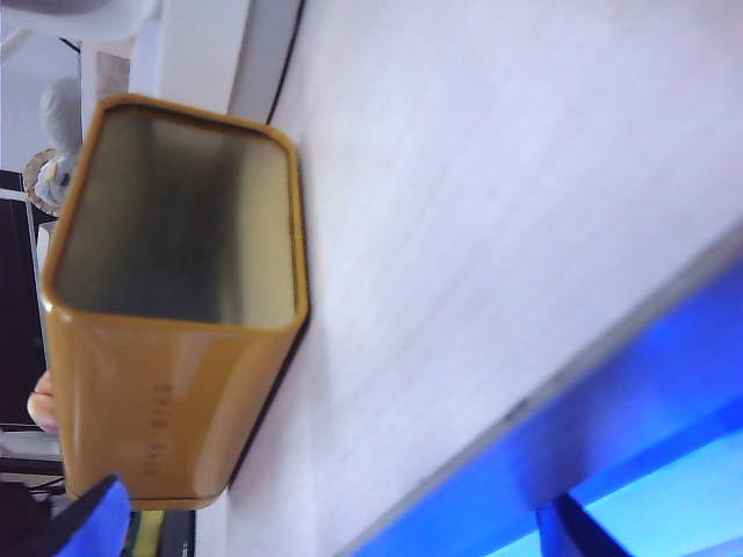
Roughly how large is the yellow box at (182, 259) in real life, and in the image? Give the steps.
Physical size ≈ 13.4 cm
Opposite edges: (129, 488), (217, 115)
Apparent size = √((217 − 129)² + (488 − 115)²) = 383 px
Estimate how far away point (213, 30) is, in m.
0.204
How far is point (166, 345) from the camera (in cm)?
12.5
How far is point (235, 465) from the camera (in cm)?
19.6
